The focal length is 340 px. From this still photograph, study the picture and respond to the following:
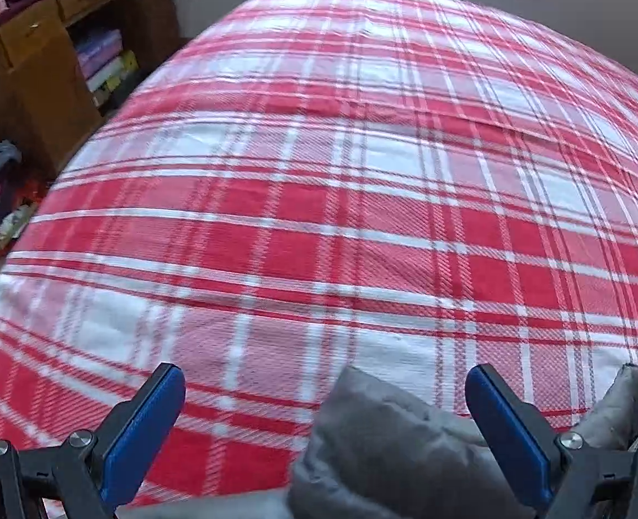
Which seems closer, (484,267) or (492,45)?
(484,267)

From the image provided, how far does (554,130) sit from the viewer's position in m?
0.330

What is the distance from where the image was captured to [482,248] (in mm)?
229

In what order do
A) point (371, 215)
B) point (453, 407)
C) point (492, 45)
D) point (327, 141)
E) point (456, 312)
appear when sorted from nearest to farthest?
point (453, 407) → point (456, 312) → point (371, 215) → point (327, 141) → point (492, 45)

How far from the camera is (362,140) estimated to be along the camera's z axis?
0.291m

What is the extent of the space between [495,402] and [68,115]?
1.682 metres

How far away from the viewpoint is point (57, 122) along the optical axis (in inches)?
41.15

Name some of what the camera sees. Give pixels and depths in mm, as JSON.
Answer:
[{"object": "plaid bed", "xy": [348, 164], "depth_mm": 273}]

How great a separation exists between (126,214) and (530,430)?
0.945ft

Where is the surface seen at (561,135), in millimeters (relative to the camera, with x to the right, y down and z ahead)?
(300, -157, 325)

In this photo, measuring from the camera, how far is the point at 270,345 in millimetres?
191

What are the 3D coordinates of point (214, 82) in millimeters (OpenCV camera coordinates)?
(-127, -215, 359)

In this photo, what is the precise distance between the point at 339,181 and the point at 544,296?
180 mm

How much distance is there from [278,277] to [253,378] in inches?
2.62

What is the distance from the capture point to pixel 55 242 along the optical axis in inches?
9.08

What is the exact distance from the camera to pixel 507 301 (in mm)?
206

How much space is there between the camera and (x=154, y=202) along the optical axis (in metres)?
0.251

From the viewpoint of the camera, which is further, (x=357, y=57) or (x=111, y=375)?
(x=357, y=57)
